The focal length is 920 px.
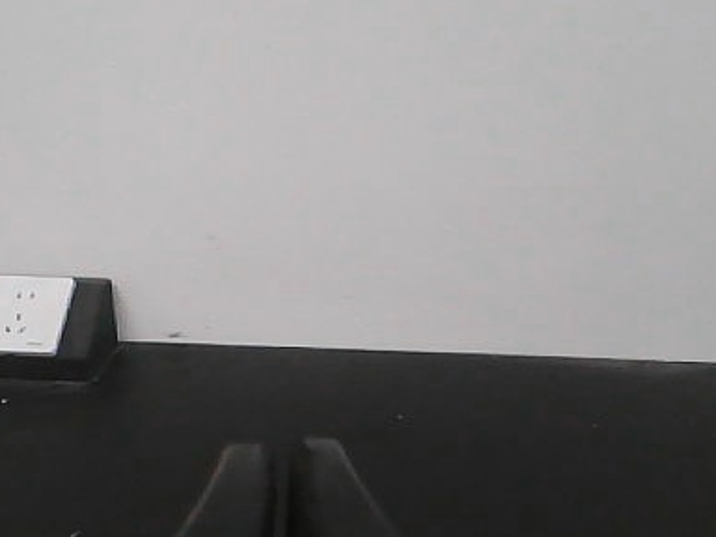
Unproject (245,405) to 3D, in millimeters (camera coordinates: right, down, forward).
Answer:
(-97, 119, 790)

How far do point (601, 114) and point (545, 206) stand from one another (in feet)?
0.300

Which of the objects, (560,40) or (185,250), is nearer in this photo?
(560,40)

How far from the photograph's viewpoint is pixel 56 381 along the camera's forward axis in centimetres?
82.1

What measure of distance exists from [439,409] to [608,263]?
215mm

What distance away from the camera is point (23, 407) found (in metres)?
0.778

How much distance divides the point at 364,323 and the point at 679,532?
0.348 meters

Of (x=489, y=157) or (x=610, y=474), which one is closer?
(x=610, y=474)

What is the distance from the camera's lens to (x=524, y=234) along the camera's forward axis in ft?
2.819

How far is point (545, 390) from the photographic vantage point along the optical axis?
83.3 cm

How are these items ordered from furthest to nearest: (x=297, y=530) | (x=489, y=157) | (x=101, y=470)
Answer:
(x=489, y=157), (x=101, y=470), (x=297, y=530)

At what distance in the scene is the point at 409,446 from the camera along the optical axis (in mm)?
738

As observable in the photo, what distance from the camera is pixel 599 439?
0.759 m

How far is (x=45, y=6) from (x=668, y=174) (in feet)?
1.844

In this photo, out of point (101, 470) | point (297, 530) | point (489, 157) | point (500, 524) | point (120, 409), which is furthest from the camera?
point (489, 157)

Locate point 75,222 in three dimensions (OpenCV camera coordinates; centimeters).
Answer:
(-27.1, -4.4, 86.7)

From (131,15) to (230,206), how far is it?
0.623ft

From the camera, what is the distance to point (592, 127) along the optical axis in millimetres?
821

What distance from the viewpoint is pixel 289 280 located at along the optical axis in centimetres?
88.2

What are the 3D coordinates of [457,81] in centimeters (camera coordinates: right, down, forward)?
(8.5, -16.1, 80.7)

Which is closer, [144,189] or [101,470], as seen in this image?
[101,470]

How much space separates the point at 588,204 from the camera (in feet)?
2.781

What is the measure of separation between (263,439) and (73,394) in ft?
0.625
